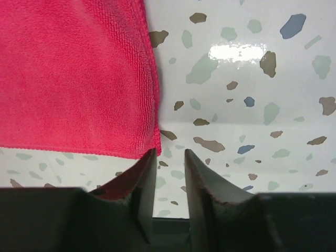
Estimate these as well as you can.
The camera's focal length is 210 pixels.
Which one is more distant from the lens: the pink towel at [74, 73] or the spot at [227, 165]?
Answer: I think the spot at [227, 165].
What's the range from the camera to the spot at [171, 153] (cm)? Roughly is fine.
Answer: Its depth is about 20 centimeters.
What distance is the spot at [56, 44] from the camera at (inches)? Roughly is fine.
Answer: Looks like 6 inches.
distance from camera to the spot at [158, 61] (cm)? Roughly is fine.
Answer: About 15 centimeters from the camera.
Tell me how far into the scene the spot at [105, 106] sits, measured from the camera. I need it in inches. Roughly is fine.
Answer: Its depth is about 6 inches.
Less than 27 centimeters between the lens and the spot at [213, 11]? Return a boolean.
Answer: true
